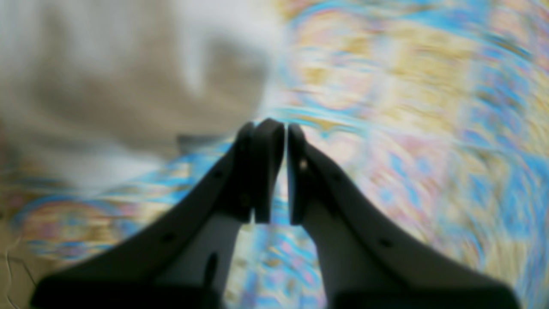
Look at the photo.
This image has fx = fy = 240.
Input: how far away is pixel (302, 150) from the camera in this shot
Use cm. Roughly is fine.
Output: 9 cm or so.
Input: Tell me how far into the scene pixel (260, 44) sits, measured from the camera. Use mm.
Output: Close to 178 mm.
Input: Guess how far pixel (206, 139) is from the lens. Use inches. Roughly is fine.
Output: Maybe 7 in.
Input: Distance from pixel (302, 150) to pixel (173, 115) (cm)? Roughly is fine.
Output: Close to 12 cm.
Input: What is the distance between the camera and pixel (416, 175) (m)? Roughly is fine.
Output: Pixel (416, 175) sits about 0.23 m away.
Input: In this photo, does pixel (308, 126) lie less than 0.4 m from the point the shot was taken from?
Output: Yep.
